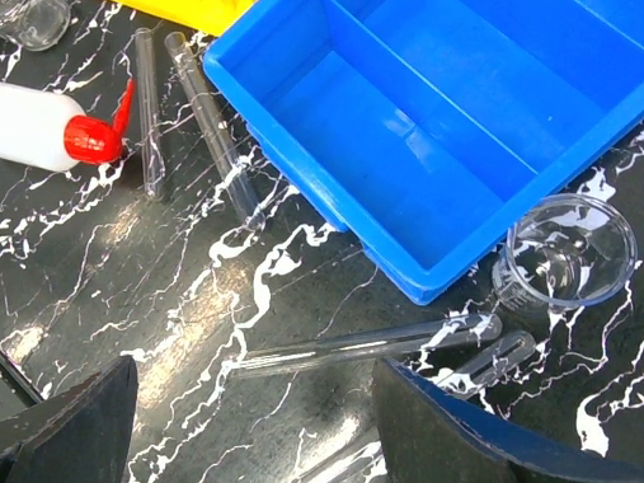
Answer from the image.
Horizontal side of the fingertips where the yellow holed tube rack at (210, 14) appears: left
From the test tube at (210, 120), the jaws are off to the right as seen in the photo.
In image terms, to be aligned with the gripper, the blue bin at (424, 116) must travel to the left.
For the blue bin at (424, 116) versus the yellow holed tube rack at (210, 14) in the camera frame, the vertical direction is down.
